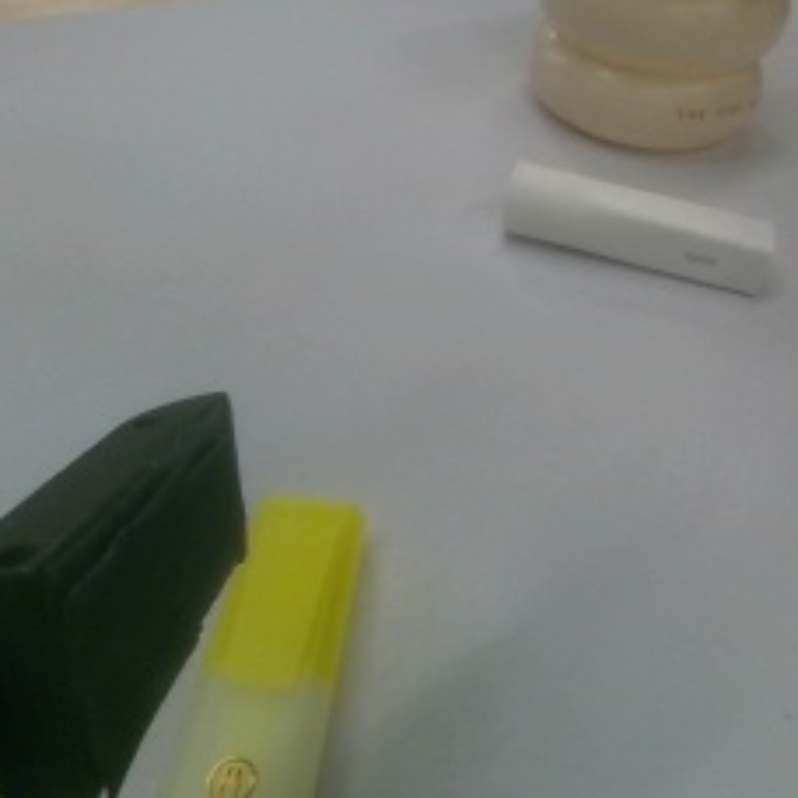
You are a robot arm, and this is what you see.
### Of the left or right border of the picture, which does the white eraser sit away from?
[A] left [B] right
A

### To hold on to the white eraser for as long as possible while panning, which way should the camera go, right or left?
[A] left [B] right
B

